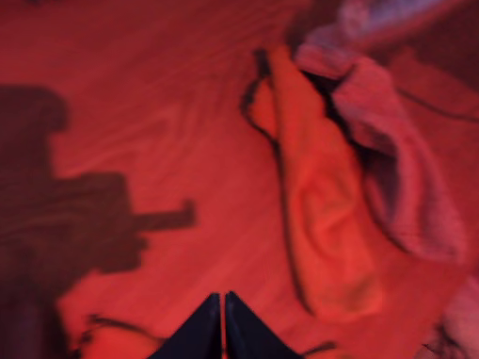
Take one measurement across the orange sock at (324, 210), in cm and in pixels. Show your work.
Physical size: about 22.2 cm
Opposite edges: (277, 48), (355, 317)
Apparent size = sqrt((355 - 277)^2 + (317 - 48)^2) = 280 px
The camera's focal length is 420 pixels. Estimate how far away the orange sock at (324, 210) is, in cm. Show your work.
Depth = focal length * physical size / apparent size = 420 * 22.2 / 280 = 33.3 cm
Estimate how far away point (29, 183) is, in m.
0.297
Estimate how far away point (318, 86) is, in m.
0.361
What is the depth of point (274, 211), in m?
0.348
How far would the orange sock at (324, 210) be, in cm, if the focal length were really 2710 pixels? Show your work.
Depth = focal length * physical size / apparent size = 2710 * 22.2 / 280 = 214.9 cm
